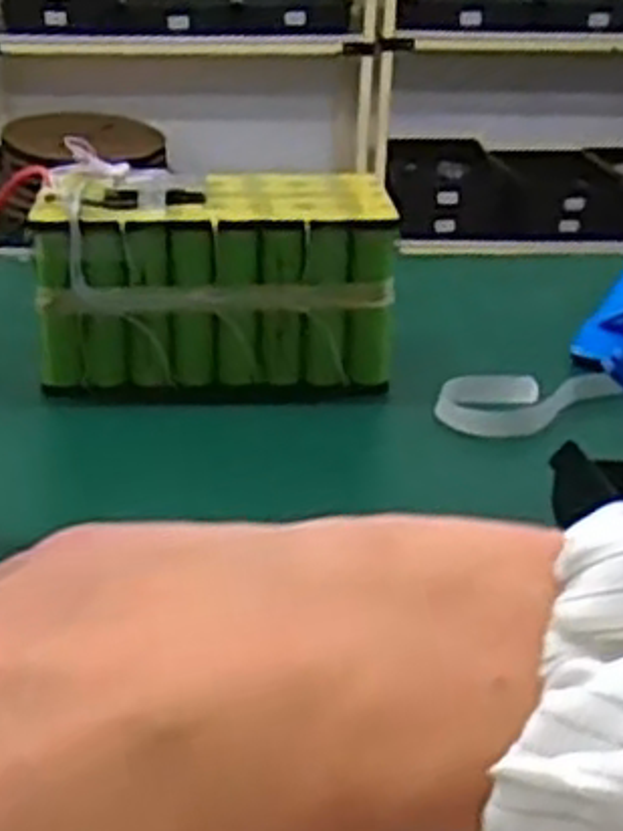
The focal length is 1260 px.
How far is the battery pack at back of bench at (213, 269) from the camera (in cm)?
100.3
